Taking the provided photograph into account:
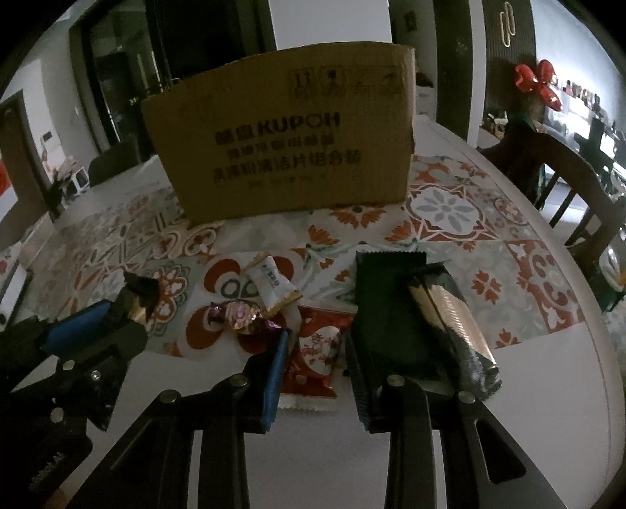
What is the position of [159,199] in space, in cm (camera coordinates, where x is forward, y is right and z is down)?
(32.3, -25.8, -11.5)

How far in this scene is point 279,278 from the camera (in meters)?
0.163

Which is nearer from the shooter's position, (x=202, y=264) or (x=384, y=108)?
(x=384, y=108)

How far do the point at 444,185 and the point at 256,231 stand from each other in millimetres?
214

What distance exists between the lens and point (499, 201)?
214mm

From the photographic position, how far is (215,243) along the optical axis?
0.705 feet

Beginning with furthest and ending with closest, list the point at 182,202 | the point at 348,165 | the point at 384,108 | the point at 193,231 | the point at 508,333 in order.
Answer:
the point at 193,231 > the point at 182,202 > the point at 348,165 > the point at 384,108 > the point at 508,333

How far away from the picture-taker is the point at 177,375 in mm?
130

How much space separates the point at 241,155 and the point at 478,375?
9.04 inches

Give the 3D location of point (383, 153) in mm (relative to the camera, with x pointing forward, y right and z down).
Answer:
(179, 55, -97)

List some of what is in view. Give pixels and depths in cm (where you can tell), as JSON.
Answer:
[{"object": "white packet", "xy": [272, 284], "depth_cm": 16.0}, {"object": "red snack packet", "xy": [317, 349], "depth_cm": 11.6}, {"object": "round table", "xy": [567, 372]}, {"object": "purple candy", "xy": [241, 313], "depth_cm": 14.0}]

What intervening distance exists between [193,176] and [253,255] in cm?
9.9

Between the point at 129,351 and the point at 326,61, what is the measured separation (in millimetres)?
213

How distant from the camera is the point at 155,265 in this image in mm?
209

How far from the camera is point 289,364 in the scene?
11.5 centimetres

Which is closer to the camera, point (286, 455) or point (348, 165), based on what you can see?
point (286, 455)

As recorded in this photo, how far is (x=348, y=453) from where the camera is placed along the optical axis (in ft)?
0.307

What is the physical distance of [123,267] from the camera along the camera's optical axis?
0.709ft
